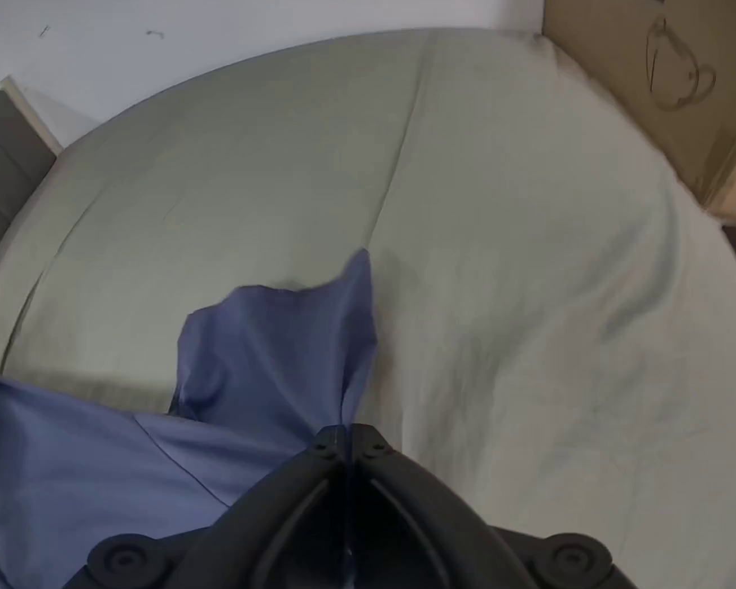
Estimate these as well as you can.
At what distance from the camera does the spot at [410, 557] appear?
roughly 0.057 m
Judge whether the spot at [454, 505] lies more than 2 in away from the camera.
yes
